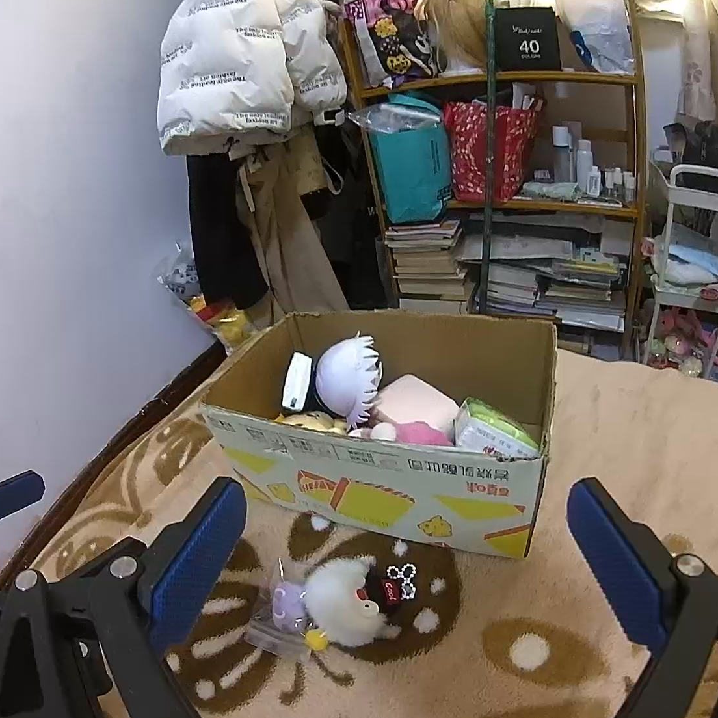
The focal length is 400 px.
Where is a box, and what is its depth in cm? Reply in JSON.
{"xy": [432, 495], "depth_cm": 23.3}
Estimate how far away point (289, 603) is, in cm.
24.5
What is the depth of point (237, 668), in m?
0.22
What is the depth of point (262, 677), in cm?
21.1
